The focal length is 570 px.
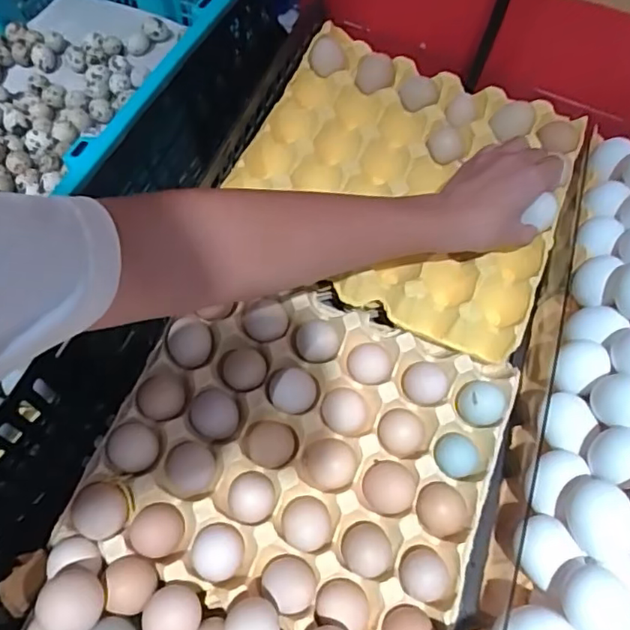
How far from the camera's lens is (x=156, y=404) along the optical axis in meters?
0.464

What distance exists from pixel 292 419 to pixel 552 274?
30.4cm

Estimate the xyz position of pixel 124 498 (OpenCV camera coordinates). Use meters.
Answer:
(-0.142, 0.137, 0.424)

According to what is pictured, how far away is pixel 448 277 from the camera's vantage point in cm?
50.8

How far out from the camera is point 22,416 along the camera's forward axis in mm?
473

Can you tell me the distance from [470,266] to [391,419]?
0.152 metres

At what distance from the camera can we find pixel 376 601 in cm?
41.3

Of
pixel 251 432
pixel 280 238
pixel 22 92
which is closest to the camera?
pixel 280 238

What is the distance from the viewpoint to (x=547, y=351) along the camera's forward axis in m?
0.524

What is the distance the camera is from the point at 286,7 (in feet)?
2.382

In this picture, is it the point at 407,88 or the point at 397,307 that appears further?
the point at 407,88

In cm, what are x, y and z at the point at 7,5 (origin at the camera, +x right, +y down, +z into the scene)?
(-38.4, -38.6, 71.0)

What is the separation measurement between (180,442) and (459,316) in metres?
0.248

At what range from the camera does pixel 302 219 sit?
372mm

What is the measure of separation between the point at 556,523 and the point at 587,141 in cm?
38.3

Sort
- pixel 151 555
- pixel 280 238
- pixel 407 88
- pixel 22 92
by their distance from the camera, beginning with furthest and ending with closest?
pixel 22 92
pixel 407 88
pixel 151 555
pixel 280 238

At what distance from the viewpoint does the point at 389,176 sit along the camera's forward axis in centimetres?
54.8

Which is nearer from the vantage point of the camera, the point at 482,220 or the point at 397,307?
the point at 482,220

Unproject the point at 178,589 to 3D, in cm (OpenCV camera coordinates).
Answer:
(-9.3, 18.7, 38.6)

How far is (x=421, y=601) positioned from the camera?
0.415 m

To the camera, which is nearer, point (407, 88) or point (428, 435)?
point (428, 435)

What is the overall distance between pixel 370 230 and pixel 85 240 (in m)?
0.200

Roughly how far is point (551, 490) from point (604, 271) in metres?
0.191
